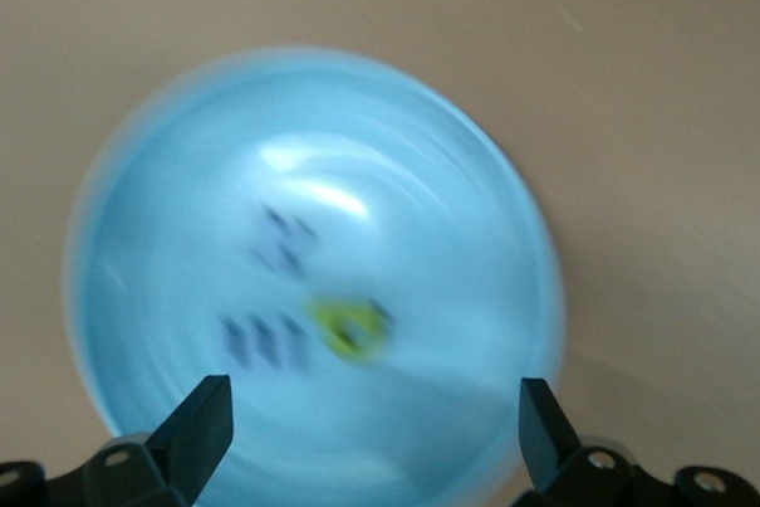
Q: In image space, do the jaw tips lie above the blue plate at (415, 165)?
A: Nope
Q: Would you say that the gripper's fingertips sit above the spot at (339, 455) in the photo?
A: Yep
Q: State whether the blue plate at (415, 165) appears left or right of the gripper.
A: Right
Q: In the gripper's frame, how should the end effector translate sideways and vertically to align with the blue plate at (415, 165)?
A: Right 14 millimetres, up 81 millimetres
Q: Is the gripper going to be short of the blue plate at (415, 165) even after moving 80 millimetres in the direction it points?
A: Nope
